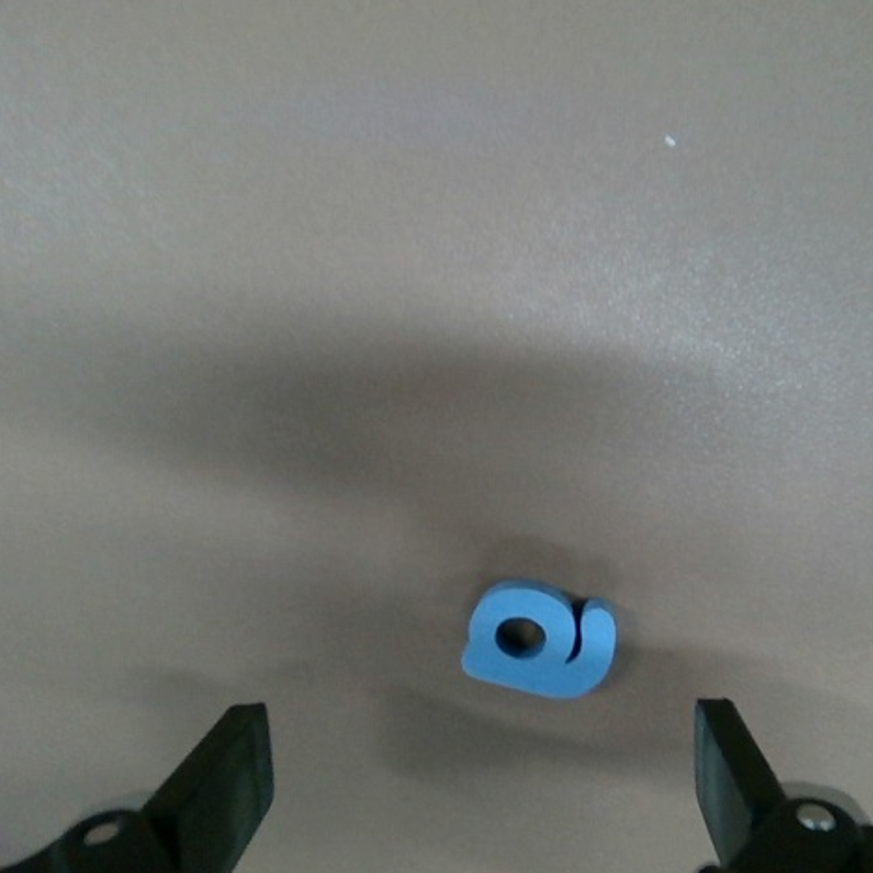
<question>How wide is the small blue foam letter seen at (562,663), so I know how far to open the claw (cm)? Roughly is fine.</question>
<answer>3 cm</answer>
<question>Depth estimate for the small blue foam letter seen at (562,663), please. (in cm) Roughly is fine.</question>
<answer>16 cm</answer>
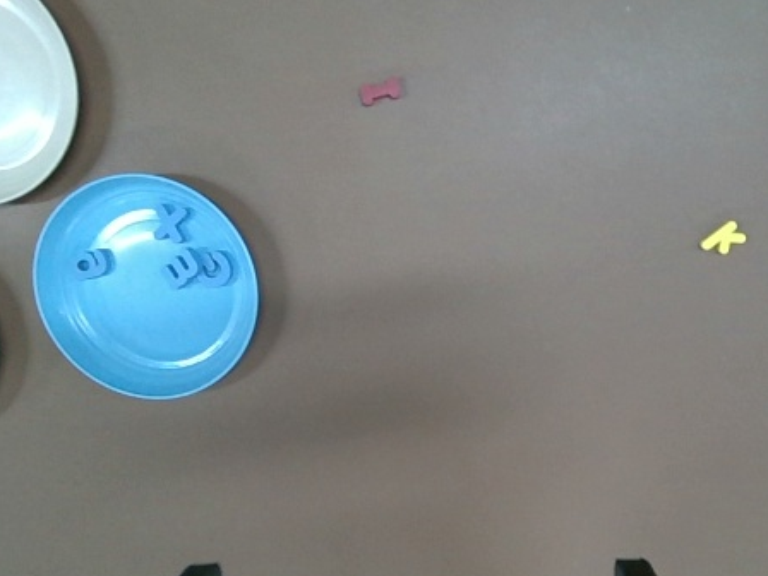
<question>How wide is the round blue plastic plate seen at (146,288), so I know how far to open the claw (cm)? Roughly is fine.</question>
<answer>20 cm</answer>
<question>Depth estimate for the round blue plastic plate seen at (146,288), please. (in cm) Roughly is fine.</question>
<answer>59 cm</answer>
